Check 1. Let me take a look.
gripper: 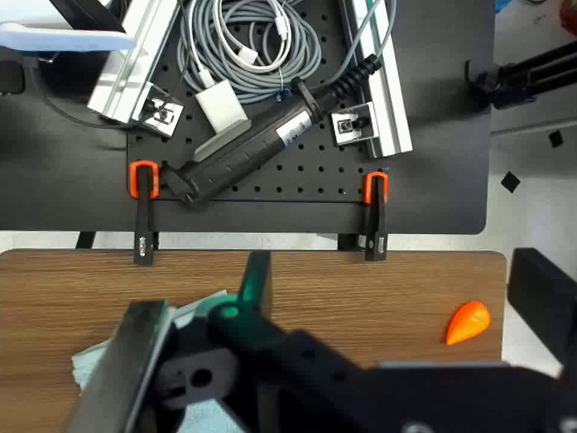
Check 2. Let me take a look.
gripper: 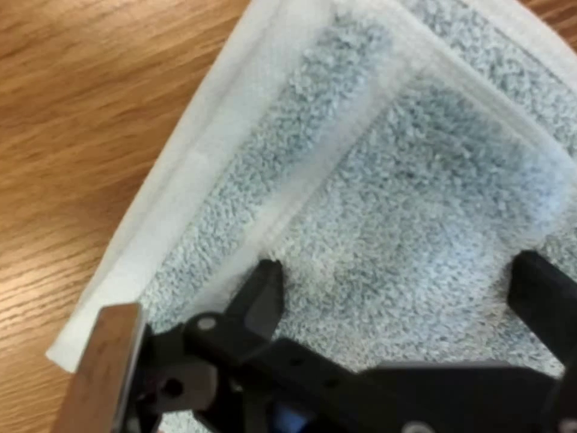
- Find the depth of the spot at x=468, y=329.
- 0.149 m
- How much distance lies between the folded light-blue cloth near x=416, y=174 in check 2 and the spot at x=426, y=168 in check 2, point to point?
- 0.004 m
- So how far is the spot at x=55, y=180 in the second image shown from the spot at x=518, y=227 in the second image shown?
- 0.147 m
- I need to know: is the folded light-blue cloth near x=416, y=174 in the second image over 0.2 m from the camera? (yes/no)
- no
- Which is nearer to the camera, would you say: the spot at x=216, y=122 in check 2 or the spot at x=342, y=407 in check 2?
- the spot at x=342, y=407 in check 2
